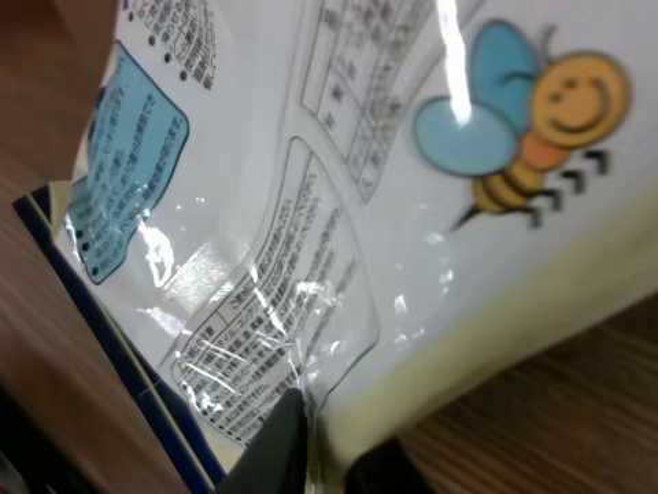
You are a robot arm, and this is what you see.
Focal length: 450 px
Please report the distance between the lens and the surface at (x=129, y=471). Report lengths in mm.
About 253 mm.
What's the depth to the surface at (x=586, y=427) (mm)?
About 94 mm from the camera.
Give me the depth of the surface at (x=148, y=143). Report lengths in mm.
It's 106 mm away.
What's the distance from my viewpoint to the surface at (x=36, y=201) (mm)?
211 mm.
